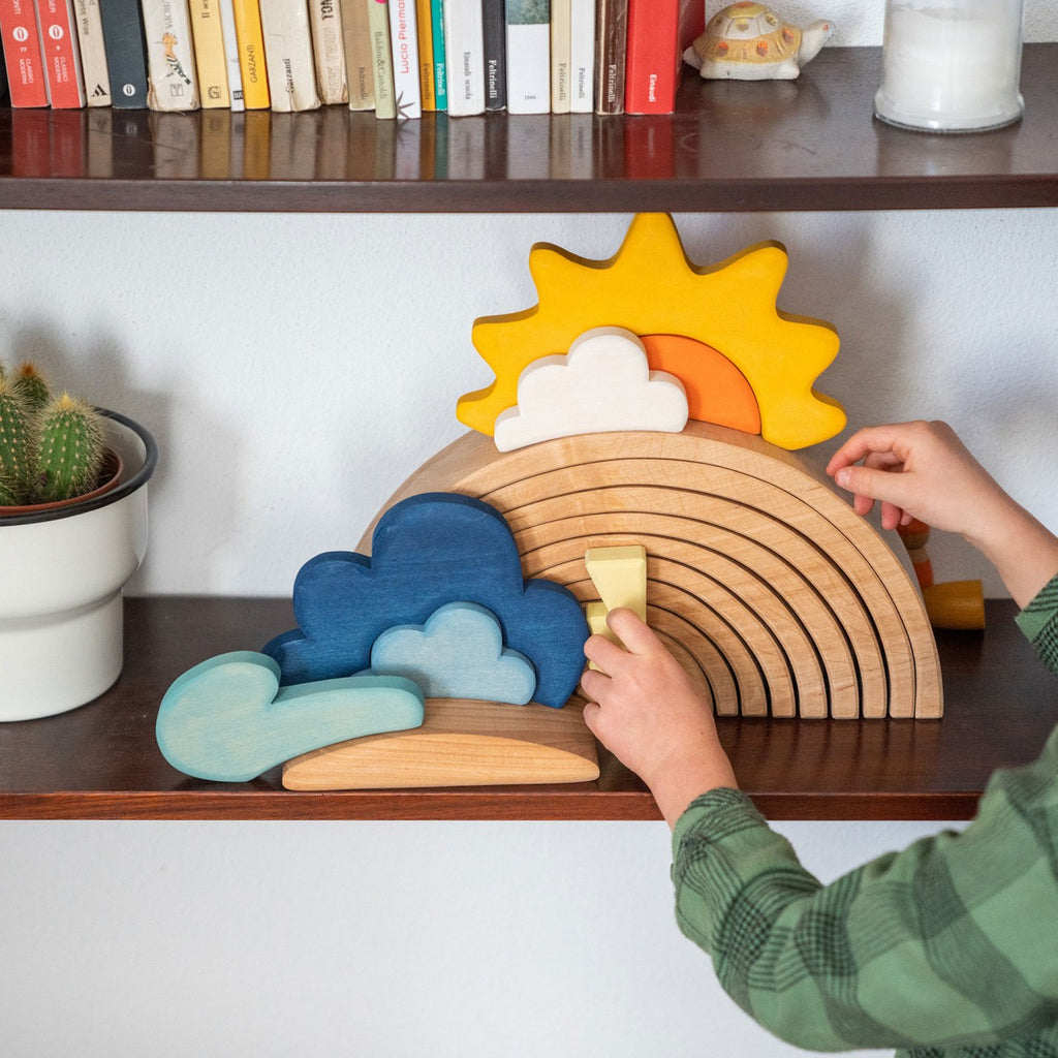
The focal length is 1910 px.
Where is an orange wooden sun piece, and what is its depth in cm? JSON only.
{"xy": [706, 381], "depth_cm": 119.9}
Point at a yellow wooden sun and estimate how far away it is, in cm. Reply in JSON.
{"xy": [668, 311], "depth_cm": 118.2}
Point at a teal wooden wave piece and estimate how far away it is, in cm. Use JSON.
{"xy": [270, 716], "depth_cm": 121.3}
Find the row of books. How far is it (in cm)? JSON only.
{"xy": [339, 149], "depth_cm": 113.4}
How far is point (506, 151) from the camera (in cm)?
112.5
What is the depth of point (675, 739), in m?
1.175
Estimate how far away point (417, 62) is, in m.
1.172
